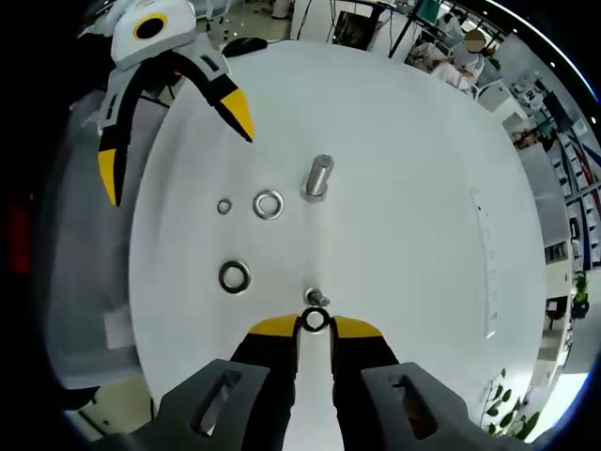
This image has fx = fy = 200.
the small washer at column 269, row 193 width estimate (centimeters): 3.4
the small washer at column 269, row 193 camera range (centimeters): 22.8
